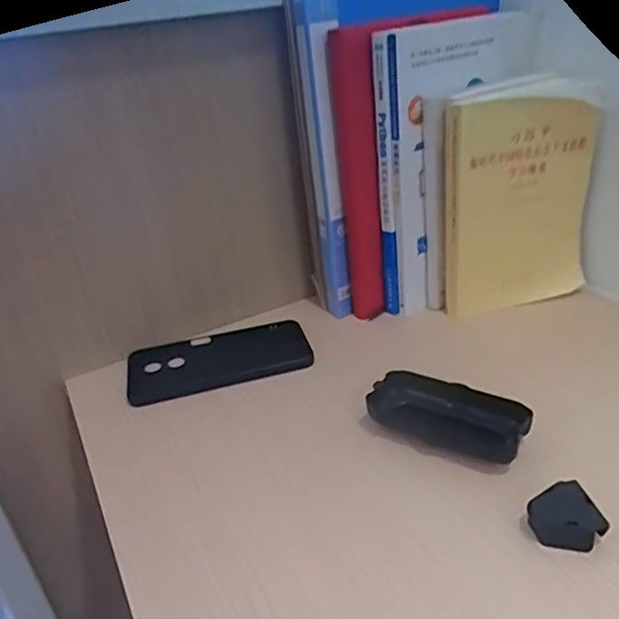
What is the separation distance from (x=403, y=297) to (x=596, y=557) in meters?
0.302

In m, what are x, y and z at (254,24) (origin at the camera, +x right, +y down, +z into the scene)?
(-0.050, -0.257, 0.517)

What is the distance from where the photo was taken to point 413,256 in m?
0.556

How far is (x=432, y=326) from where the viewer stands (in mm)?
557

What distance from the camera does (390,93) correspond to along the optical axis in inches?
19.08

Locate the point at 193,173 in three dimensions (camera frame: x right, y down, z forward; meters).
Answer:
(-0.111, -0.130, 0.549)

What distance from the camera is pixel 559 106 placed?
494mm

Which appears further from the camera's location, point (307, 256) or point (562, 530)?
point (307, 256)

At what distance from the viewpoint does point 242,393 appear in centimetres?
48.9

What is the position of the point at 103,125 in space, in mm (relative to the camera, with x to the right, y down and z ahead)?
(-182, -163, 507)

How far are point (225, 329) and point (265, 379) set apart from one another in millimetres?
102

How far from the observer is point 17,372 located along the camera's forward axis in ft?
2.230

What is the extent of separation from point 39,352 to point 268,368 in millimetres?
320

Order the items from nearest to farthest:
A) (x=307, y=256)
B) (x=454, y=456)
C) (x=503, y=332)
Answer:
(x=454, y=456) → (x=503, y=332) → (x=307, y=256)

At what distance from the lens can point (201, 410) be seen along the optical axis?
482mm

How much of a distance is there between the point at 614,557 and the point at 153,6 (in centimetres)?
43.3

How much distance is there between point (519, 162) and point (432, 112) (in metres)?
0.089

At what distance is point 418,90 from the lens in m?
0.494

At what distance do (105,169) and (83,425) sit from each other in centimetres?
24.2

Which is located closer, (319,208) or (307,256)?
(319,208)

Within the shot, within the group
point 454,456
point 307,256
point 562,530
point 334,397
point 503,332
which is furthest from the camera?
point 307,256

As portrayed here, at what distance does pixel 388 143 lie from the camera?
1.653 ft

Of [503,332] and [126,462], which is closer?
[126,462]
